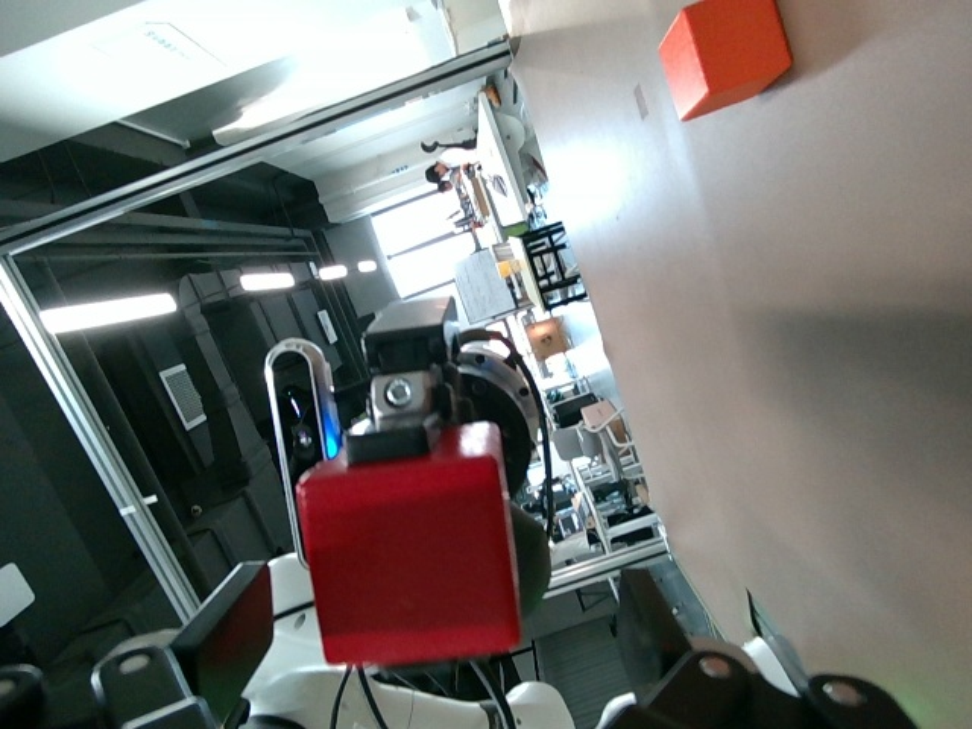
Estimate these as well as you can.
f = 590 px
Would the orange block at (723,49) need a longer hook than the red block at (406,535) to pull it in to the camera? Yes
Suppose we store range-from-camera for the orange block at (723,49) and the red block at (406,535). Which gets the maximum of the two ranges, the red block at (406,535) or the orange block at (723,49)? The orange block
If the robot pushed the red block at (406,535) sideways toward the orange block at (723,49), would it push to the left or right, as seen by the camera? Right
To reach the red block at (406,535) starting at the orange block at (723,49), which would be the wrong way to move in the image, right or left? Right
